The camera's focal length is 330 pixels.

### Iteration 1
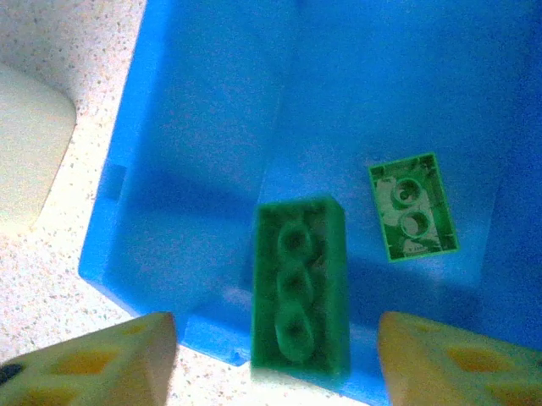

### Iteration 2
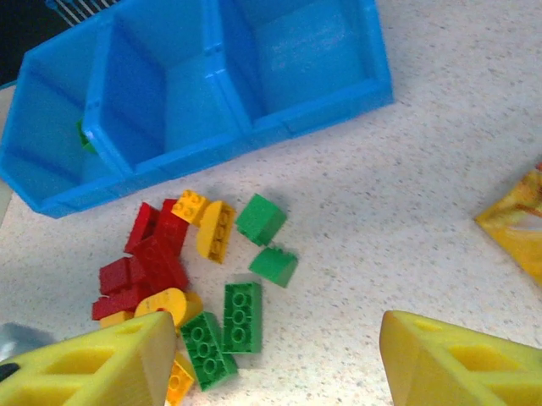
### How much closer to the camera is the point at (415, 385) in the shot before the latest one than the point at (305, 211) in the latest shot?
27.7 cm

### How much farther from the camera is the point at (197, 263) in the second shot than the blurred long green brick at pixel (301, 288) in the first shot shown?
27.4 cm

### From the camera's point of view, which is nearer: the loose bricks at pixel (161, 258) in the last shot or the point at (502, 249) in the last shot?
the point at (502, 249) in the last shot

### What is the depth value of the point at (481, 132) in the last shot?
about 31.2 cm

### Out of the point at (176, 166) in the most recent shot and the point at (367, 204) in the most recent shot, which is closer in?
the point at (367, 204) in the most recent shot

